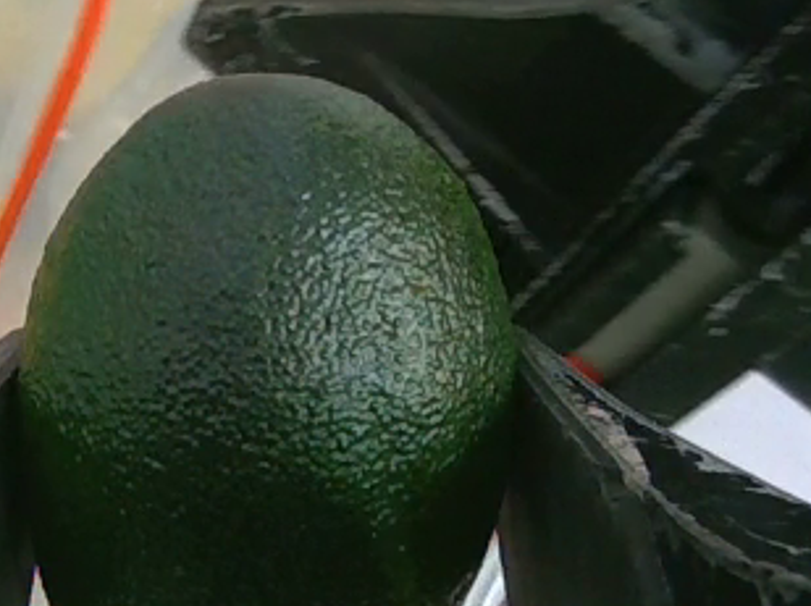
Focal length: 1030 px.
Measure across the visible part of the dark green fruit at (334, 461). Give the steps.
True size ≈ 5.4 cm
Opposite edges: (24, 461), (505, 461)
Size in pixels = 505 - 24 = 481 px
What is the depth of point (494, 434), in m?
0.116
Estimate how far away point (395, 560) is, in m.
0.105
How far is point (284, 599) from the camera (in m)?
0.103
